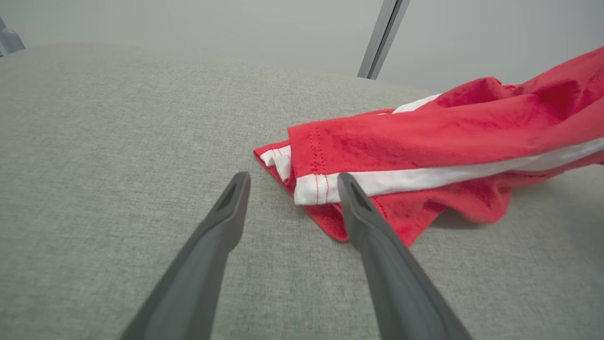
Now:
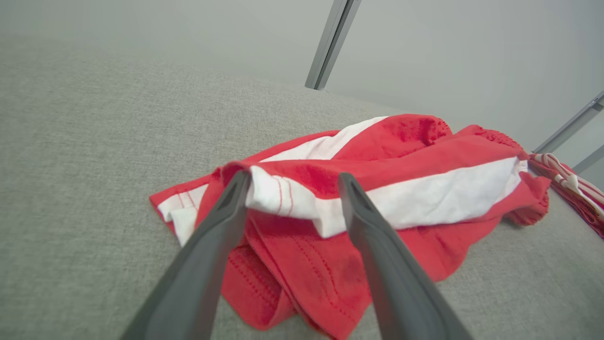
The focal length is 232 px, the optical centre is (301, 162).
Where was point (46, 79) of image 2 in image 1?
[165, 74]
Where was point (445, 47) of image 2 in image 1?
[505, 31]
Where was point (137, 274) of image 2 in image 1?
[252, 197]
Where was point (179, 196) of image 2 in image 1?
[273, 151]
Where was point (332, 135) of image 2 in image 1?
[388, 112]
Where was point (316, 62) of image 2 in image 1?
[366, 56]
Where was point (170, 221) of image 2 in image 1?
[270, 165]
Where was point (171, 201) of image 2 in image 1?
[268, 153]
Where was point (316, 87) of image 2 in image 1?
[366, 80]
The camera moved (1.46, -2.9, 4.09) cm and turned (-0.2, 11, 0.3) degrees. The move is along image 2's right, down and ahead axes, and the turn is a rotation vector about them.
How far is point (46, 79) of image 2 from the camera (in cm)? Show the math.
Match in image 1: (165, 74)
Lens distortion: too large to triangulate
Depth by eye ≈ 18.5 cm
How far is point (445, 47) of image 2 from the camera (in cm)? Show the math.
Match in image 1: (505, 31)
Lens distortion: too large to triangulate
Depth by eye ≈ 63.4 cm
